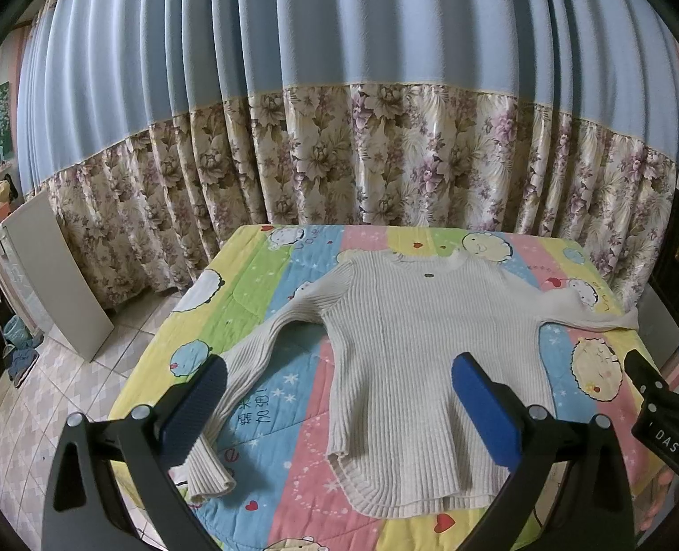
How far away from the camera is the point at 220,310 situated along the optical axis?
49.7 cm

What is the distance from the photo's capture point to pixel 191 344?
0.425 m

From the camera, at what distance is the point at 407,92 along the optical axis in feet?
2.292

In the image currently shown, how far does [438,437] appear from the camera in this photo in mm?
257

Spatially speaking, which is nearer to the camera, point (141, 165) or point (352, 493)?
point (352, 493)

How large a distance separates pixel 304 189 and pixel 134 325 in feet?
4.209

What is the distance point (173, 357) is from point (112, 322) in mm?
1413

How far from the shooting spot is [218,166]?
0.841 meters

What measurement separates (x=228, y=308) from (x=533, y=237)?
821 mm

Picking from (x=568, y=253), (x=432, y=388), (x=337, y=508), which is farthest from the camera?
(x=568, y=253)

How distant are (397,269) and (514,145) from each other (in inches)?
22.56

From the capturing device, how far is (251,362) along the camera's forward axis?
375 millimetres

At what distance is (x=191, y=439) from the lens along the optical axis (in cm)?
7.1

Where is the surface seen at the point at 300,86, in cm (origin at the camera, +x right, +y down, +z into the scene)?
(-11.5, -56.1, 66.5)

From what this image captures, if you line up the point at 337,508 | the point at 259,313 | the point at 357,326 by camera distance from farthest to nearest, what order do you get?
1. the point at 259,313
2. the point at 357,326
3. the point at 337,508

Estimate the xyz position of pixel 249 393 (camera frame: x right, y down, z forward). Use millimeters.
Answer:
(-128, 168, 350)

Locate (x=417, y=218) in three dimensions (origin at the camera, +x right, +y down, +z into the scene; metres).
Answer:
(0.270, -0.195, 0.903)

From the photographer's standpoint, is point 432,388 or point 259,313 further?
point 259,313

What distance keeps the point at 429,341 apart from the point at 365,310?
0.407ft

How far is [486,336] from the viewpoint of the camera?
0.393 meters

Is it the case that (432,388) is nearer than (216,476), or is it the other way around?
(216,476)

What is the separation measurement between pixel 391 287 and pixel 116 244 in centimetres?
157.0

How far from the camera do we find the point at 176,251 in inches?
47.57
